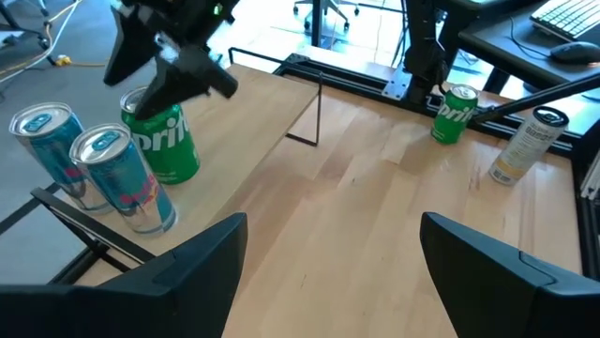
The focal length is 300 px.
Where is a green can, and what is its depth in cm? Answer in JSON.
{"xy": [459, 104], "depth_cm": 59.6}
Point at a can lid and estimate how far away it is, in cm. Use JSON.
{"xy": [42, 116], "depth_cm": 29.8}
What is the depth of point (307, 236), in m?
0.529
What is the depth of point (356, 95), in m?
0.800
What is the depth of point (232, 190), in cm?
41.0
